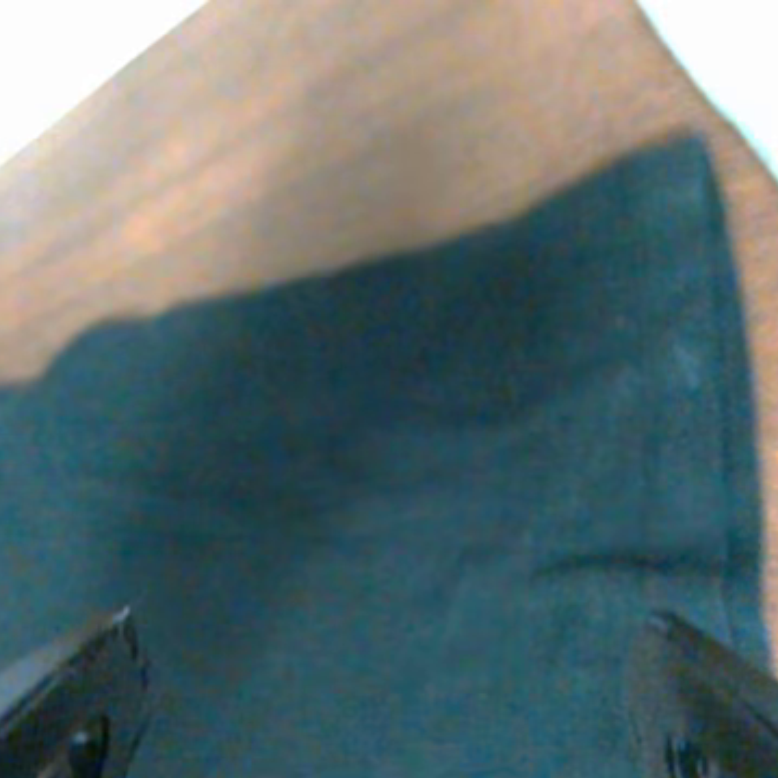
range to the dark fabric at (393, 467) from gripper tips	19.4 cm
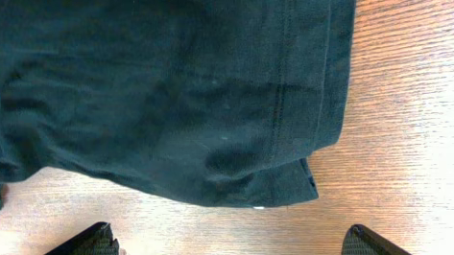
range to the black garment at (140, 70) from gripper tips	14.6 cm
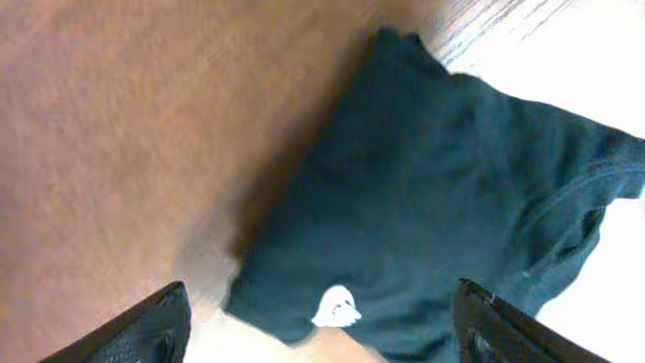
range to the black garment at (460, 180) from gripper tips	10.6 cm
